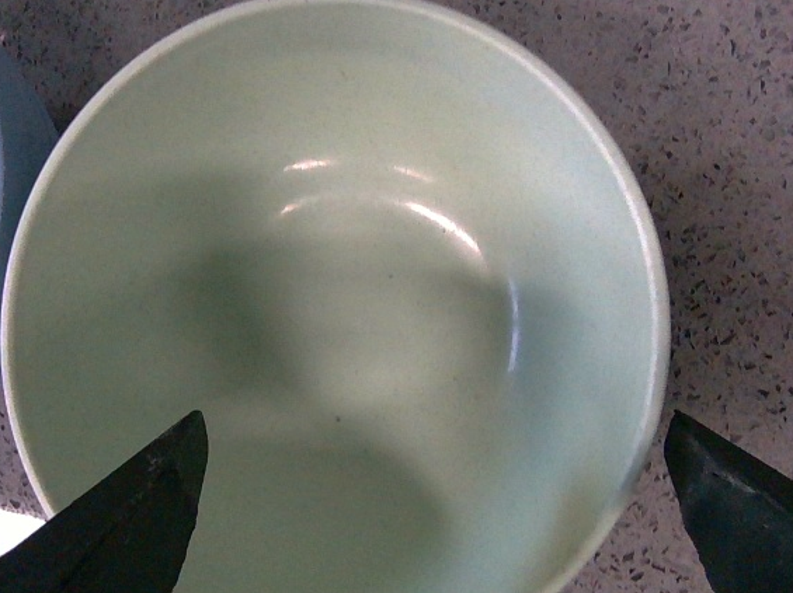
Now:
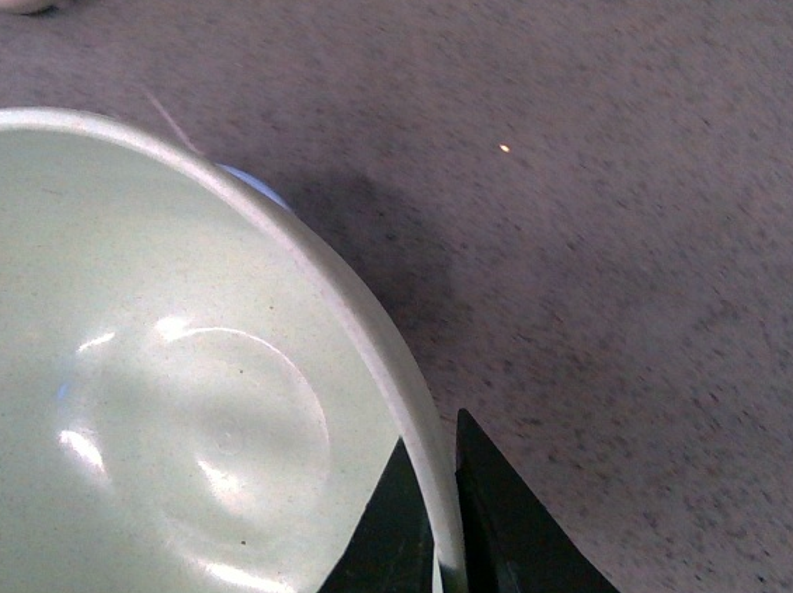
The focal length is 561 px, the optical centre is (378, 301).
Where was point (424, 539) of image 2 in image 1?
on the gripper
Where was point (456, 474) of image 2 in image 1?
on the gripper
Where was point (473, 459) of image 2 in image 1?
on the gripper
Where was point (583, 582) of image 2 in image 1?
on the gripper
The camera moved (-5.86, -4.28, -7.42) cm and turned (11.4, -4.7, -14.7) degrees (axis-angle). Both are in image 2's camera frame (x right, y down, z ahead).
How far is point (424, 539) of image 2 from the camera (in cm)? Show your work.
In image 1: it moves with the camera, so can't triangulate
Depth by eye: about 6.8 cm
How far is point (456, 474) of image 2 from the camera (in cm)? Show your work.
In image 1: it moves with the camera, so can't triangulate
Depth by eye: about 8.2 cm
